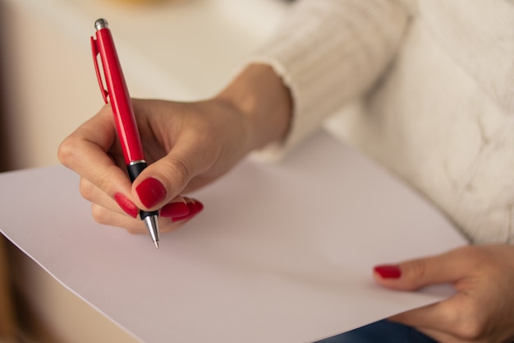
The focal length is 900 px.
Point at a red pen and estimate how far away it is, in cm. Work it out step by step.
Location: (121, 111)
Endpoints: (96, 20), (157, 246)
Size in pixels = sqrt((157 - 96)^2 + (246 - 20)^2) = 234 px
True size ≈ 13.3 cm
Depth = focal length * true size / size in pixels = 900 * 13.3 / 234 = 51.2 cm
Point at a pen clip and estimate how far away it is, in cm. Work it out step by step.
Location: (98, 69)
Endpoints: (91, 36), (106, 103)
Size in pixels = sqrt((106 - 91)^2 + (103 - 36)^2) = 69 px
True size ≈ 3.9 cm
Depth = focal length * true size / size in pixels = 900 * 3.9 / 69 = 50.9 cm
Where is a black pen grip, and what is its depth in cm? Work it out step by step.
Location: (135, 174)
Endpoints: (134, 162), (148, 215)
Size in pixels = sqrt((148 - 134)^2 + (215 - 162)^2) = 55 px
True size ≈ 3.1 cm
Depth = focal length * true size / size in pixels = 900 * 3.1 / 55 = 50.7 cm
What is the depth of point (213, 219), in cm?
59.5
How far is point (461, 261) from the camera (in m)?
0.574
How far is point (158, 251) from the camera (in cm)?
54.5
